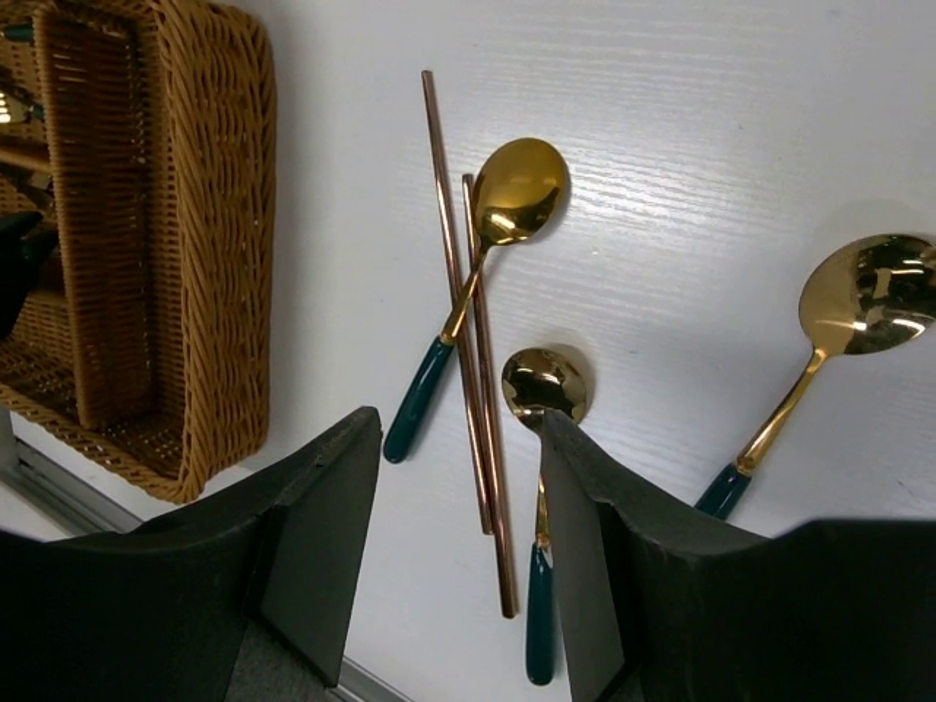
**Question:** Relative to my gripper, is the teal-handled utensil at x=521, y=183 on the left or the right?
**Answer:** For the teal-handled utensil at x=521, y=183, it's right.

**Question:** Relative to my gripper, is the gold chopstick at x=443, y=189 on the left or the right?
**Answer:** For the gold chopstick at x=443, y=189, it's left.

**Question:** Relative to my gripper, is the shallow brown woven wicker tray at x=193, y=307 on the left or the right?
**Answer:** For the shallow brown woven wicker tray at x=193, y=307, it's left.

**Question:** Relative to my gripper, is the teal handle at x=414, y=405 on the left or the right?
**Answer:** For the teal handle at x=414, y=405, it's left.

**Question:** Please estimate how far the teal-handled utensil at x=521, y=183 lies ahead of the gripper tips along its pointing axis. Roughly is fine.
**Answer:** It's 5 in.

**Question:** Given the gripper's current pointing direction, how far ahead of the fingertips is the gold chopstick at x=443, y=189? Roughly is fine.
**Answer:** 6 in.

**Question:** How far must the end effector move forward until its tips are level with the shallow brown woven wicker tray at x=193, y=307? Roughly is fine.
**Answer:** It's 5 in.

